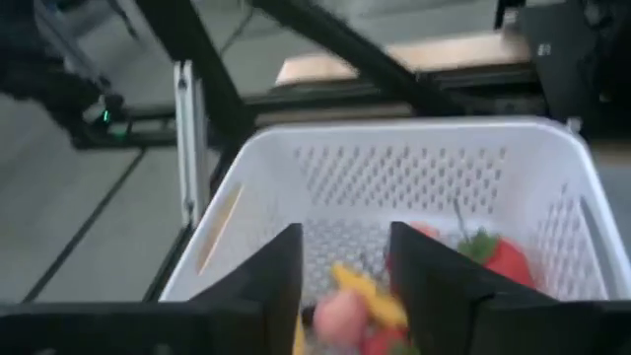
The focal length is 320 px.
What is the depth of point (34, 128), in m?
2.541
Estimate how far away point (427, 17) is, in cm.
216.9
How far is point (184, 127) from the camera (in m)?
0.297
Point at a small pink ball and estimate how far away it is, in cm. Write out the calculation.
Location: (340, 316)
Edges: (314, 318), (368, 318)
Span in pixels = 368 - 314 = 54 px
Actual span ~ 3.2 cm
Depth = focal length * actual span / span in pixels = 320 * 3.2 / 54 = 19.0 cm
